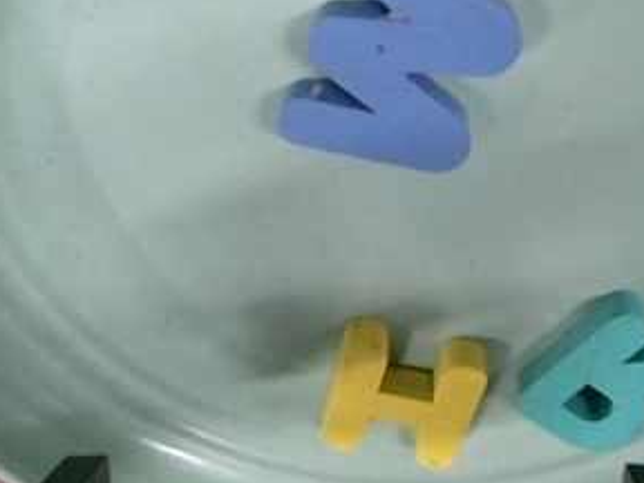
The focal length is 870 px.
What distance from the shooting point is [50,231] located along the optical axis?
0.17 m

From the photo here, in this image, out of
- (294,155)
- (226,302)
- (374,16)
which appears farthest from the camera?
(226,302)

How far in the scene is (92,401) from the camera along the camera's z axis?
189 millimetres

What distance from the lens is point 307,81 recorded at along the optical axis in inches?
5.78

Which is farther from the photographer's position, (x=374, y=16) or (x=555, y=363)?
(x=555, y=363)

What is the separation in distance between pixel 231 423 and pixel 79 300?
4.3 centimetres

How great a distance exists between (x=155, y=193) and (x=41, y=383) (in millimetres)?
48

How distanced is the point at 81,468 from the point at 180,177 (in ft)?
0.17

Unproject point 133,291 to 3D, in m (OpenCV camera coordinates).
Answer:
(-0.037, 0.010, 0.180)

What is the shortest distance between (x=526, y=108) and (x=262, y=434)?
95mm

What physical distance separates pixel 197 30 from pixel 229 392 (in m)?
0.08

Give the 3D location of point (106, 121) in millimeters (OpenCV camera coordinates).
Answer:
(-38, -21, 158)

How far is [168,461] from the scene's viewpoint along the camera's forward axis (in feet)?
0.64

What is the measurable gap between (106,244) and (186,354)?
0.099 ft

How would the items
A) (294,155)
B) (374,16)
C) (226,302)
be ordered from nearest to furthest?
(374,16) → (294,155) → (226,302)

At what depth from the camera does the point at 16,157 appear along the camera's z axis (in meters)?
0.16

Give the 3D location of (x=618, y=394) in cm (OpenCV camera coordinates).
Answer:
(6.0, 3.1, 17.1)

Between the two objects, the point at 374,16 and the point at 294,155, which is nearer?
the point at 374,16

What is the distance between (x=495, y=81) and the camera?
0.14 m

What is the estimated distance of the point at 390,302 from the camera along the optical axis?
175 millimetres

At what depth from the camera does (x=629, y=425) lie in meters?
0.17

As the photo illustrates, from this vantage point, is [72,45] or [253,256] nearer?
[72,45]

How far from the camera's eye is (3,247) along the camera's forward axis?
0.17 metres
